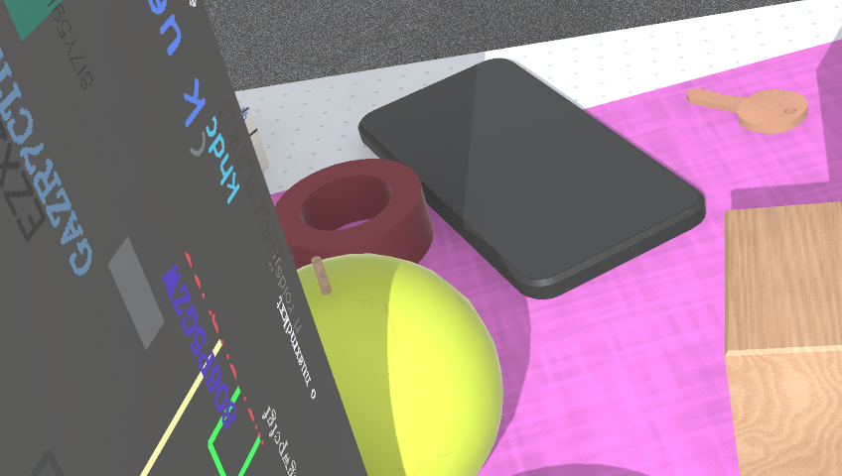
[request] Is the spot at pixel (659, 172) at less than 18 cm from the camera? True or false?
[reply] False.
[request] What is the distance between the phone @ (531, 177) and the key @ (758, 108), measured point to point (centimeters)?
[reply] 8.5
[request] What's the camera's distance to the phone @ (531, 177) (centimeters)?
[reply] 47.0
